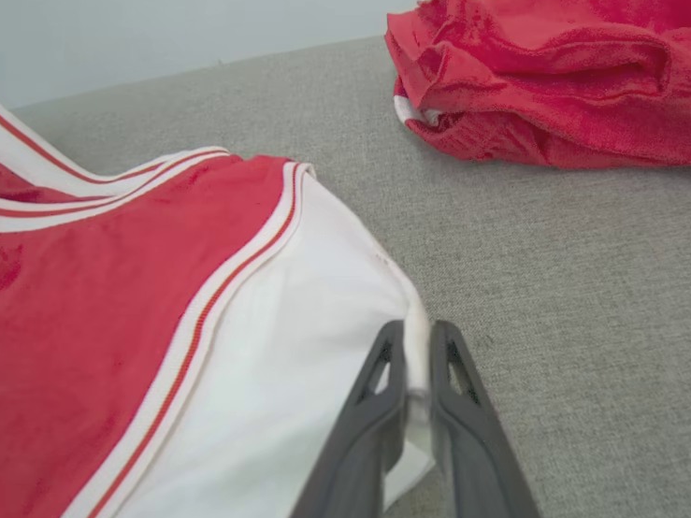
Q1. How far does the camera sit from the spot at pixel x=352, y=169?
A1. 222 mm or so.

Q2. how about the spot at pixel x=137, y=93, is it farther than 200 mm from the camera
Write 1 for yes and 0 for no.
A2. 1

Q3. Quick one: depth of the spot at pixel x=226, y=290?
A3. Around 160 mm.

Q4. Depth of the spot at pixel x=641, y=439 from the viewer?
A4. It's 111 mm away.

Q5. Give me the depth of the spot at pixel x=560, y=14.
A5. 213 mm from the camera.

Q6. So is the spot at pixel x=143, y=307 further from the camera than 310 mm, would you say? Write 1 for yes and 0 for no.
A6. 0

